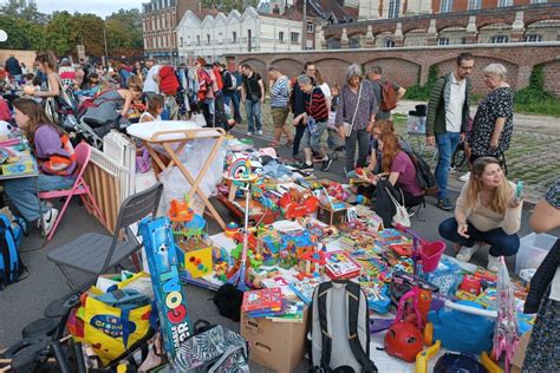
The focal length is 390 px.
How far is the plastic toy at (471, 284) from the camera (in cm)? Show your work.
Edge pixels: (461, 280), (481, 288)
Actual size ≈ 16.8 cm
Size in the image = √((481 − 461)² + (288 − 280)²) = 22 px
Depth = focal length × actual size ÷ size in the image = 390 × 16.8 ÷ 22 = 297.8 cm
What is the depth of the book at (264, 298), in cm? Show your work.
Edge pixels: (242, 299), (283, 298)
Actual size ≈ 26.0 cm
Size in the image = √((283 − 242)² + (299 − 298)²) = 41 px
Depth = focal length × actual size ÷ size in the image = 390 × 26.0 ÷ 41 = 247.3 cm
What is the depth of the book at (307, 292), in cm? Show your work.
Edge pixels: (289, 283), (320, 283)
Actual size ≈ 23.2 cm
Size in the image = 320 − 289 = 31 px
Depth = focal length × actual size ÷ size in the image = 390 × 23.2 ÷ 31 = 291.9 cm
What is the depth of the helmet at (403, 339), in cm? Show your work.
Edge pixels: (405, 320), (405, 361)
Actual size ≈ 25.8 cm
Size in the image = 361 − 320 = 41 px
Depth = focal length × actual size ÷ size in the image = 390 × 25.8 ÷ 41 = 245.4 cm
